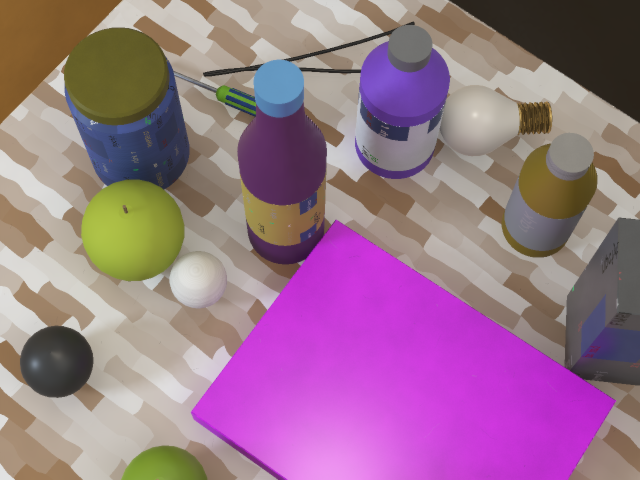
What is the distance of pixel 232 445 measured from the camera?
2.686 ft

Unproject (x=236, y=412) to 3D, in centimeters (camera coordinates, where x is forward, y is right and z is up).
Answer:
(81.1, -5.9, -12.3)

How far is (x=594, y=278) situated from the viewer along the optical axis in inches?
30.66

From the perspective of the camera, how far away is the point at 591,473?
2.700ft

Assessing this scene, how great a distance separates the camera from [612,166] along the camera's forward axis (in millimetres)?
913

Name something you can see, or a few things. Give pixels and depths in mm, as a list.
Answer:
- box (394, 382): 820 mm
- ball (56, 361): 798 mm

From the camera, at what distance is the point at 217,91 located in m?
0.921

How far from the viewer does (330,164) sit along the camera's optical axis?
2.990ft

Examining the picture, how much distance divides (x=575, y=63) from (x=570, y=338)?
0.609 metres

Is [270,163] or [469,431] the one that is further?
[469,431]

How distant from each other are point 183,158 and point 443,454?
30.1cm

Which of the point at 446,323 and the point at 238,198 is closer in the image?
the point at 446,323

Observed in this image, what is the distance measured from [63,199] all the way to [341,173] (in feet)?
0.723

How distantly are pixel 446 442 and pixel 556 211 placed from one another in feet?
0.591

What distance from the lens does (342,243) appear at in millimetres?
859

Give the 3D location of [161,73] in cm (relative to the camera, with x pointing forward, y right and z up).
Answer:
(78.9, -11.0, 11.5)

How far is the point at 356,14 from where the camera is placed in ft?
3.160
